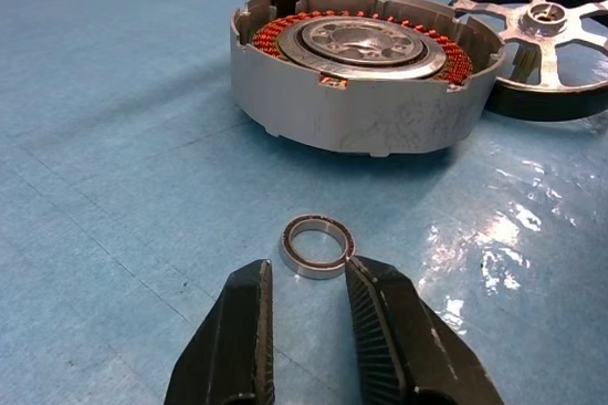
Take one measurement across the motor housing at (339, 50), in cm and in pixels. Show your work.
Real size ~ 9.1 cm
Opposite edges: (230, 50), (504, 50)
Size in pixels = 504 - 230 = 274 px
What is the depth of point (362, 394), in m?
0.092
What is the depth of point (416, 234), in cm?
13.0
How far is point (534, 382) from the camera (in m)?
0.098
